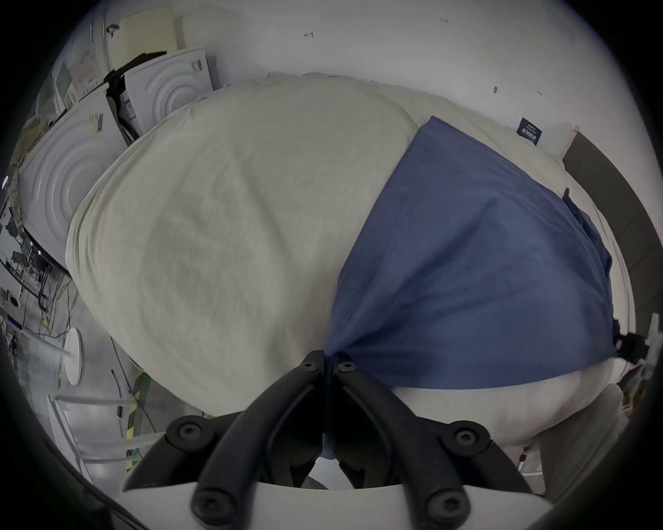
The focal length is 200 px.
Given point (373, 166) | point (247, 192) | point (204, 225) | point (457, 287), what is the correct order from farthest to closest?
point (373, 166) > point (247, 192) > point (204, 225) > point (457, 287)

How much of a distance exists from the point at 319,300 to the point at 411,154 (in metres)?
0.22

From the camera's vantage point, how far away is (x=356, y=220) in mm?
160

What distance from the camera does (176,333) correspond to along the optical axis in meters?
0.11

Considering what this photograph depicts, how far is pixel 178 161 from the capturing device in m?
0.22

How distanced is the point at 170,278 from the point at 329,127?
0.28m

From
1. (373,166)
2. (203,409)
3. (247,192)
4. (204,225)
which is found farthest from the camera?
(373,166)

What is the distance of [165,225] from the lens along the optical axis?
0.512 ft

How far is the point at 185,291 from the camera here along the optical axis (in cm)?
12.4

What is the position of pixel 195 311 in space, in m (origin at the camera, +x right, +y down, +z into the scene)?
(-0.098, 0.033, 0.118)

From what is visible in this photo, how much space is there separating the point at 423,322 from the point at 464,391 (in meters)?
0.07

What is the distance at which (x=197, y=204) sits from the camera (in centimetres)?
17.0

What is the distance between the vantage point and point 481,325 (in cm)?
12.0

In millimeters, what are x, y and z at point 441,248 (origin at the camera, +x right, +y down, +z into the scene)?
(91, -15, 148)

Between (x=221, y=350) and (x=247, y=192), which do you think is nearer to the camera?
(x=221, y=350)

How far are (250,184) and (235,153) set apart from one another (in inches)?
3.49

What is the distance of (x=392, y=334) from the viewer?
121 millimetres

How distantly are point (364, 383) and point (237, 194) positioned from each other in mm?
192

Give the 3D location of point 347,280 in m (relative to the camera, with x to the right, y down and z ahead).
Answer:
(0.011, 0.010, 0.135)

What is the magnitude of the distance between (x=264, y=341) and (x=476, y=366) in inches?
5.97

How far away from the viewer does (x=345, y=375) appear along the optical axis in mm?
79

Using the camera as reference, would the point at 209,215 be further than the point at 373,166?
No

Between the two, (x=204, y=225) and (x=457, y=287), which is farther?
(x=204, y=225)
